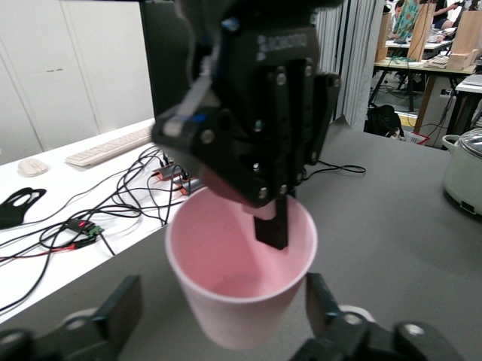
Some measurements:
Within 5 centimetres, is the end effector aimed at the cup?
Yep.
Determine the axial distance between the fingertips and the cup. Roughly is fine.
6 centimetres.
